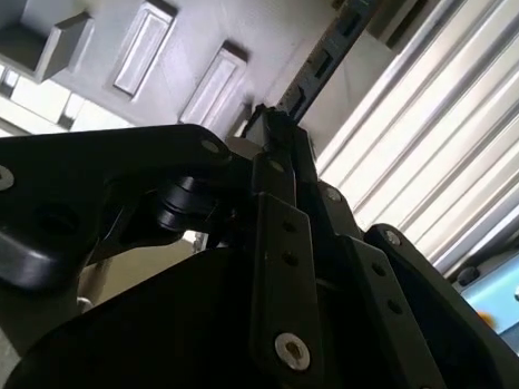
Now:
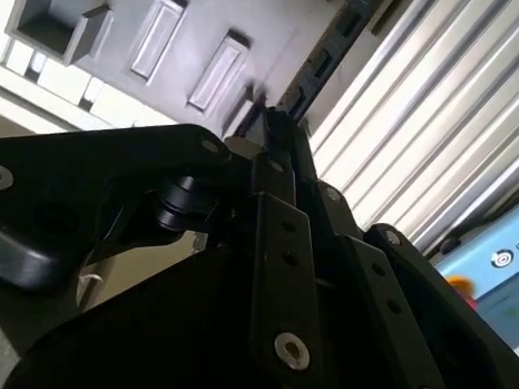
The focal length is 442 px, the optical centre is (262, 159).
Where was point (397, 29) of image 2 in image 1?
[413, 40]
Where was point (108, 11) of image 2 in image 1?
[88, 20]
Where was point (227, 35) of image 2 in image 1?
[222, 47]
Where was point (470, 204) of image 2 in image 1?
[491, 228]
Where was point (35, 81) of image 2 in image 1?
[8, 97]
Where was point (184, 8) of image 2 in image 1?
[173, 17]
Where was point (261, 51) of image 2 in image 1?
[261, 65]
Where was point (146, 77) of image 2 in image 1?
[131, 93]
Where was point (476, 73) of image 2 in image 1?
[500, 88]
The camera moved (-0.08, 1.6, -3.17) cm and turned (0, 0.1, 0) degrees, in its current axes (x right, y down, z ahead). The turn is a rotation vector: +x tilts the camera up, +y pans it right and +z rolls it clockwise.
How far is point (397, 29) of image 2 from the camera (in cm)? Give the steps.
Same point in image 1: (413, 40)
Lens distortion: small
Without the rotation = (413, 40) rotated by (0, -0.1, 0) degrees = (412, 40)
Shift in x = 412 - 397 = 15 px
Pixels from centre = 412 - 262 = 150 px
Depth = (focal length · move right - pixels from centre · move ahead) / shift = (442 · (-0.08) - 150 · (-3.17)) / 15 = (-35.36 - (-475.5)) / 15 = 440.14 / 15 = 29.3 cm
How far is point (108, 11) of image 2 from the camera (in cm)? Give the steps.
Same point in image 1: (88, 20)
Lens distortion: small
Without the rotation = (88, 20) rotated by (0, -0.1, 0) degrees = (87, 20)
Shift in x = 87 - 108 = -21 px
Pixels from centre = 87 - 262 = -175 px
Depth = (focal length · move right - pixels from centre · move ahead) / shift = (442 · (-0.08) - (-175) · (-3.17)) / (-21) = (-35.36 - 554.75) / (-21) = -590.11 / (-21) = 28.1 cm
